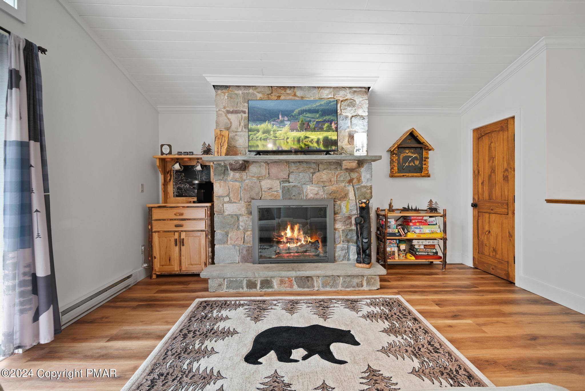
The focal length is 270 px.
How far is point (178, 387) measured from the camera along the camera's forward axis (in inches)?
56.3

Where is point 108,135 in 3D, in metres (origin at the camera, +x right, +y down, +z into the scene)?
(-1.90, -0.61, 2.73)

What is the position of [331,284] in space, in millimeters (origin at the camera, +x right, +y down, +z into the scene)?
(417, 960, 2857)

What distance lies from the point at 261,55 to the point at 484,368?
122 inches

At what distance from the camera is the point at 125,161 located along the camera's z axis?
3049 millimetres

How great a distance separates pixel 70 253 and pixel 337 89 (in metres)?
3.11

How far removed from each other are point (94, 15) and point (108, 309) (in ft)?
8.50

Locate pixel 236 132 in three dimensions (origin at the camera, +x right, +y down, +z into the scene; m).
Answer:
(-0.66, -0.75, 3.14)

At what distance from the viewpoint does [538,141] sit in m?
2.72

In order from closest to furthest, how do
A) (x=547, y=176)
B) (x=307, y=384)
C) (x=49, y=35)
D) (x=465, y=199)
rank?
(x=307, y=384)
(x=49, y=35)
(x=547, y=176)
(x=465, y=199)

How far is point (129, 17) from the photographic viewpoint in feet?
7.47

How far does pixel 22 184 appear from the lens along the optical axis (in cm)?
165

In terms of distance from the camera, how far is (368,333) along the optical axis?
1.95 metres

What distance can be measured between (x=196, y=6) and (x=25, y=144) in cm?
160

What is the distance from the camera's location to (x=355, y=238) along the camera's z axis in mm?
3125

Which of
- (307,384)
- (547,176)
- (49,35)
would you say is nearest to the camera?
(307,384)

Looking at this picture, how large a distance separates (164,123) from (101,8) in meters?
1.79

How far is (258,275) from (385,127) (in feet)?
9.21

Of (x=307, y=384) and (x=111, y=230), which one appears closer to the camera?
(x=307, y=384)

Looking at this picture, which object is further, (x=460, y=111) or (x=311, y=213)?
(x=460, y=111)

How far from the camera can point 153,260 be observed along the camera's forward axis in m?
3.34

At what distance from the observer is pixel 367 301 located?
2.54m
